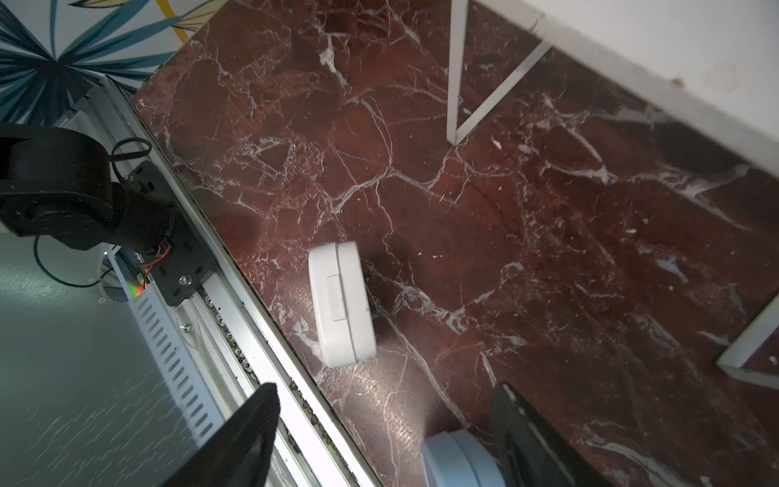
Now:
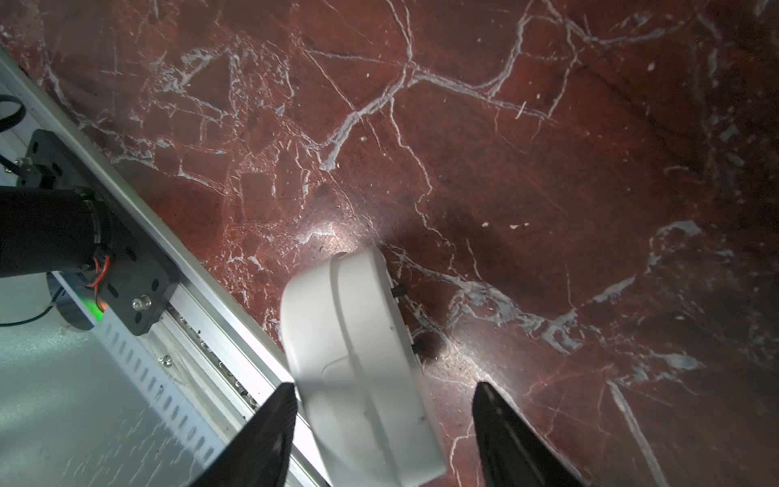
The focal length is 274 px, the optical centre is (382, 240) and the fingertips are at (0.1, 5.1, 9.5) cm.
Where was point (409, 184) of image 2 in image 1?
[381, 227]
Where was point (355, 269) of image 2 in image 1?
[348, 250]
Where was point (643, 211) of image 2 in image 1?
[497, 255]
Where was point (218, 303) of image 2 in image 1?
[240, 288]
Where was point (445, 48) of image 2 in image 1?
[408, 162]
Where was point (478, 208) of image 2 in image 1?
[416, 244]
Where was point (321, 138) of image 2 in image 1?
[334, 195]
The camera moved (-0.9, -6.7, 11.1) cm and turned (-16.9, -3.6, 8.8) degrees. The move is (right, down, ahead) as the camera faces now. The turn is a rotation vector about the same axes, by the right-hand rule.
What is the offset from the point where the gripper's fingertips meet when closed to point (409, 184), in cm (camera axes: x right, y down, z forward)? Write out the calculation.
Same point in image 1: (381, 227)
Lens distortion: small
Without the rotation = (381, 227) rotated by (16.9, 3.6, -8.8) degrees = (390, 142)
Disparity in y = 142 - 184 = -42 px
Pixels from centre = 142 - 240 = -98 px
Depth = (focal length * move down - pixels from centre * move ahead) / disparity = (274 * (-6.7) - (-98) * 11.1) / (-42) = (-1835.8 - (-1087.8)) / (-42) = -748 / (-42) = 17.8 cm
Right of the camera ≈ 1.8 cm
Down from the camera ≈ -3.4 cm
Offset = (right, down, depth) - fingertips = (1.8, -3.4, 17.8) - (0.1, 5.1, 9.5) = (1.7, -8.5, 8.3) cm
Is that point where the fingertips would close? no
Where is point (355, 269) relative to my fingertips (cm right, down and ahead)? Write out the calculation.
Same point in image 1: (348, 250)
Lens distortion: small
Without the rotation = (348, 250) rotated by (16.9, 3.6, -8.8) degrees = (360, 172)
Disparity in y = 172 - 269 = -97 px
Pixels from centre = 172 - 240 = -68 px
Depth = (focal length * move down - pixels from centre * move ahead) / disparity = (274 * (-6.7) - (-68) * 11.1) / (-97) = (-1835.8 - (-754.8)) / (-97) = -1081 / (-97) = 11.1 cm
Right of the camera = (x - centre x) * depth / focal length = (355 - 382) * 11.1 / 274 = -1.1 cm
Down from the camera = (y - centre y) * depth / focal length = (269 - 240) * 11.1 / 274 = 1.2 cm
Offset = (right, down, depth) - fingertips = (-1.1, 1.2, 11.1) - (0.1, 5.1, 9.5) = (-1.2, -3.9, 1.6) cm
Is that point where the fingertips would close? no
